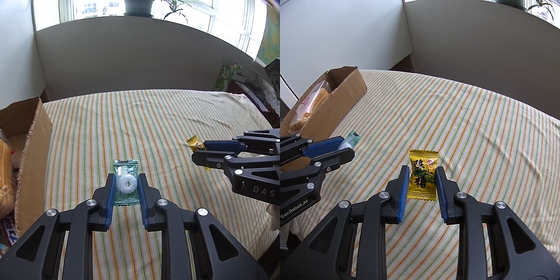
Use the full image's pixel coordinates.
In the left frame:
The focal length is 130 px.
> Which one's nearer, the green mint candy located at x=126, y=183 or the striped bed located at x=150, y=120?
green mint candy
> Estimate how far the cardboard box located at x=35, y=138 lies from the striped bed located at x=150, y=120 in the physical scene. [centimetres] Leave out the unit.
17.6
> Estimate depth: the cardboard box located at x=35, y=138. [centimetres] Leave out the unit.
11.4
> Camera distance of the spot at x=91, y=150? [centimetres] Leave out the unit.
17.3
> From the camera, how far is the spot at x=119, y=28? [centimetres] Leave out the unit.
43.4
